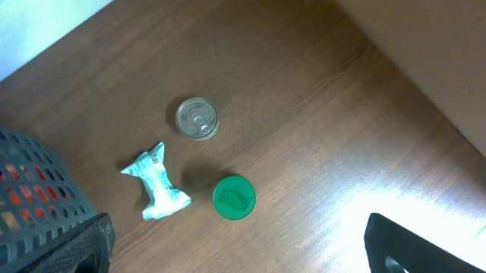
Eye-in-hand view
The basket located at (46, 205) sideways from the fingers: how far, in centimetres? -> 26.5 centimetres to the left
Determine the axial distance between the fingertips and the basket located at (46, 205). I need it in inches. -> 7.4 inches
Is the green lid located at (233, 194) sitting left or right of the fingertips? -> left
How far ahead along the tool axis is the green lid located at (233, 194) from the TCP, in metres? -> 0.229 metres
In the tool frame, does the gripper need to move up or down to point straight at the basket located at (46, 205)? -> down
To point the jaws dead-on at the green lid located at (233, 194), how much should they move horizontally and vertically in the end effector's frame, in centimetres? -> 1.2 centimetres to the left, 16.3 centimetres down
